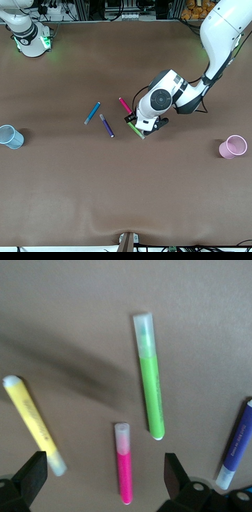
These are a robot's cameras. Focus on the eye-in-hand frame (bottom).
[request] Before grasping the yellow marker seen at <33, 423>, what lateral and vertical alignment move is needed? Report lengths in inches. A rough figure will do. Reply in plain English.
[reply] Centering the claw on the yellow marker seen at <33, 423> means moving it 3 inches to the left and 1 inch up.
[request] how far is the purple marker seen at <239, 444> off the gripper centerline, left or right? Report lengths in inches. A rough figure will do. Reply in plain English.
[reply] The horizontal offset in the image from the tool tip to the purple marker seen at <239, 444> is 6 inches to the right.
[request] Specify the displacement of the fingertips to the pink marker seen at <124, 471>, resolved along the gripper's left-right, up-down and forward-back axes. Report lengths in inches. A rough figure will do. Reply in plain English.
[reply] For the jaws to reach the pink marker seen at <124, 471>, they need to travel 1 inch to the right, 2 inches down and 3 inches forward.
[request] I need to know whether the green marker seen at <151, 384> is less than 2 inches from the hand's fingertips.
[reply] no
[request] How far in the gripper's pointing direction does the yellow marker seen at <33, 423> lie beyond the fingertips? Report lengths in inches. A rough figure will do. Reply in plain English.
[reply] The approach-axis offset between the TCP and the yellow marker seen at <33, 423> is 2 inches.
[request] Depth reading at the purple marker seen at <239, 444>? Report lengths in inches. A rough figure will do. Reply in plain English.
[reply] In camera coordinates, the purple marker seen at <239, 444> has a depth of 9 inches.
